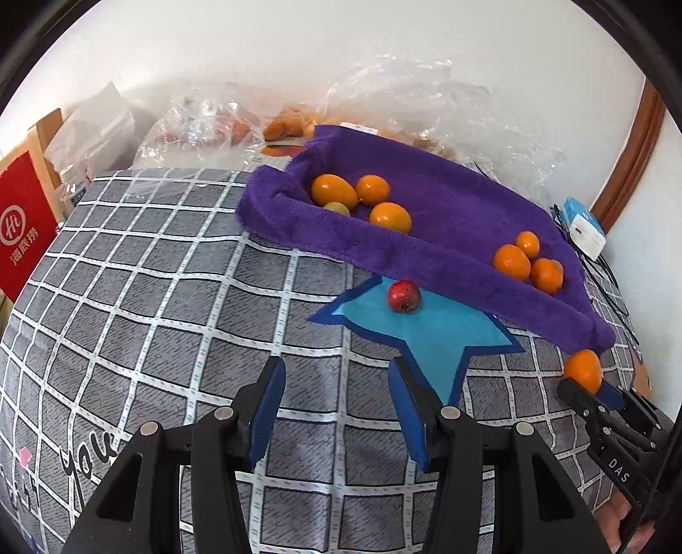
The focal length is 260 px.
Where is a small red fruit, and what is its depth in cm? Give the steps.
Position in the image: (403, 295)
Opposite edges: (386, 296), (420, 296)
Size in the image = 420 − 386 = 34 px
Real size ≈ 2.3 cm
Distance = focal length × real size ÷ size in the image = 260 × 2.3 ÷ 34 = 17.6 cm
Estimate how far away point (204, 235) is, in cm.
19.2
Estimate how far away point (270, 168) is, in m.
0.183
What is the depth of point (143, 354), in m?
0.127
